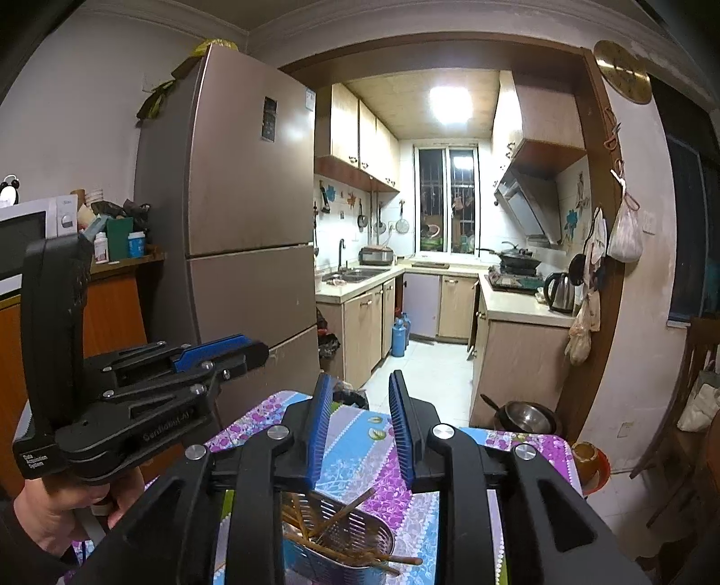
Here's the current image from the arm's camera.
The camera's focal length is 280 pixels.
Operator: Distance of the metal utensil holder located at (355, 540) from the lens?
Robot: 0.26 m
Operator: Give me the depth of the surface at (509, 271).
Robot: 1.73 m
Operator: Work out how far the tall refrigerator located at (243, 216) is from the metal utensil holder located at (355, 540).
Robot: 0.83 m
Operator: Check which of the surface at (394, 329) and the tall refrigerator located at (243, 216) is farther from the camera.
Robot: The surface at (394, 329)
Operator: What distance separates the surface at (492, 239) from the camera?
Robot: 2.82 m
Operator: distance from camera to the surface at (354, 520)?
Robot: 0.25 m
